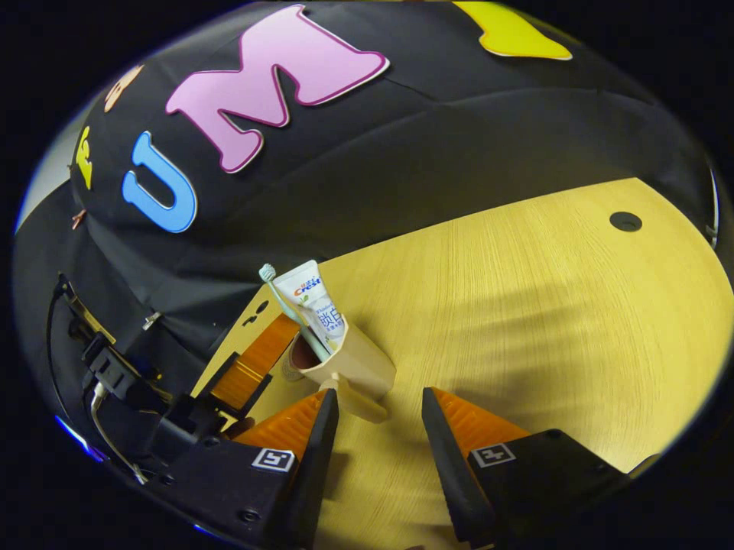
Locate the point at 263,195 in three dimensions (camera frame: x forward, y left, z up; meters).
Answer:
(0.450, 0.213, 0.185)

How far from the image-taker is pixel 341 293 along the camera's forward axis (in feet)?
1.540

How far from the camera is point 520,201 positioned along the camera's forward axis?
13.99 inches

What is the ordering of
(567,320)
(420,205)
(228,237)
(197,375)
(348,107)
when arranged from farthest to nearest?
(197,375), (228,237), (420,205), (348,107), (567,320)

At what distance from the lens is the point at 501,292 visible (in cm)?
25.0

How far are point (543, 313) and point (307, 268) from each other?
23.6 cm

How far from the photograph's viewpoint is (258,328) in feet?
1.959

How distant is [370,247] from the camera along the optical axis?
21.79 inches

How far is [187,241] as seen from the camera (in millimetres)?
586

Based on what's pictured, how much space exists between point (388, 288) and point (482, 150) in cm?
29.3

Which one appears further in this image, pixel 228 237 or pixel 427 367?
pixel 228 237

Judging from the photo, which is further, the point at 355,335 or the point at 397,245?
the point at 397,245

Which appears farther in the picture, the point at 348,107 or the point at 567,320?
the point at 348,107

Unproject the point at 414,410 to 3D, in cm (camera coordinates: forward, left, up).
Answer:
(19.9, -4.5, -14.7)

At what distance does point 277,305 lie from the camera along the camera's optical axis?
25.24 inches

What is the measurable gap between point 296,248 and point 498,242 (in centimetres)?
46.2

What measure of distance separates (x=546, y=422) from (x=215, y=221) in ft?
2.374

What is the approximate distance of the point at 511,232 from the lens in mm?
315

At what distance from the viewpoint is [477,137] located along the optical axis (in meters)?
0.283

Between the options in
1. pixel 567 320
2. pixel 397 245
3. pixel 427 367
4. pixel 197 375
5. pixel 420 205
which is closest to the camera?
pixel 567 320

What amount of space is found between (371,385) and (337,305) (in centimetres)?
24.2

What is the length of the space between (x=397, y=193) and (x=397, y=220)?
71 mm

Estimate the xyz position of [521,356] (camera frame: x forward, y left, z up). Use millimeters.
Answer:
(179, -140, -83)
